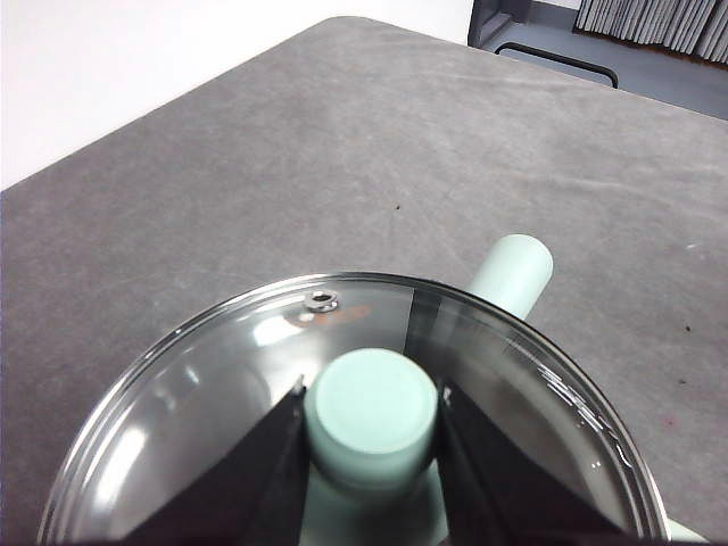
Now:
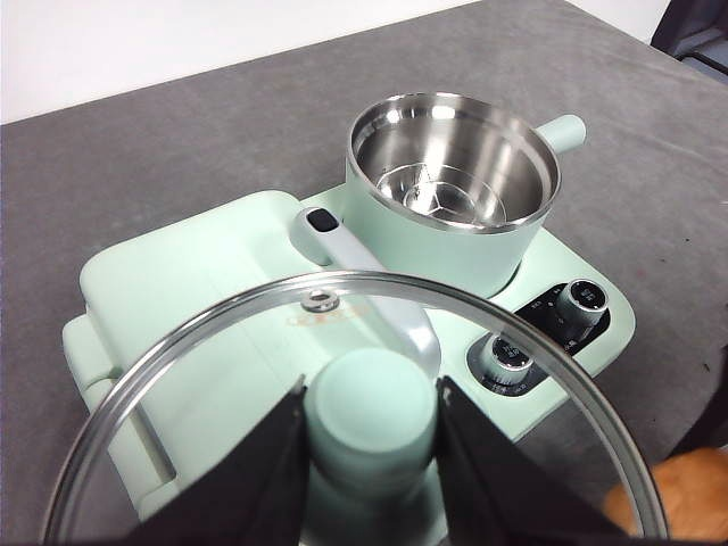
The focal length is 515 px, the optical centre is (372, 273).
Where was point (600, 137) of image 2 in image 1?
[504, 198]
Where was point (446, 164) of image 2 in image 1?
hidden
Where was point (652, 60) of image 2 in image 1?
[509, 73]
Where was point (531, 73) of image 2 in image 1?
[381, 129]
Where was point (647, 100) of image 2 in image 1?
[531, 127]
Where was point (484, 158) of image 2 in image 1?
hidden
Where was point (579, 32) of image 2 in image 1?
[414, 58]
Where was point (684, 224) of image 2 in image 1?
[671, 304]
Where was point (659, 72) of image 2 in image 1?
[524, 85]
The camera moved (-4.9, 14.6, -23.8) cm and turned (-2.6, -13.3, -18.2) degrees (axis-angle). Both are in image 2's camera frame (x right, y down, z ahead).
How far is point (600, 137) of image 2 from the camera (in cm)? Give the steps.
In image 1: (504, 198)
Lens distortion: small
Without the rotation = (504, 198) rotated by (2.6, 13.3, 18.2) degrees = (665, 236)
Parallax in y = 236 - 137 = 99 px
Pixels from centre = 236 - 273 = -37 px
Depth = (focal length * move down - pixels from centre * move ahead) / parallax = (515 * 14.6 - (-37) * (-23.8)) / 99 = (7519 - 880.6) / 99 = 6638.4 / 99 = 67.1 cm
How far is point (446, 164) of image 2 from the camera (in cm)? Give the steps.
In image 1: hidden, so can't triangulate
Depth by eye ≈ 44.2 cm
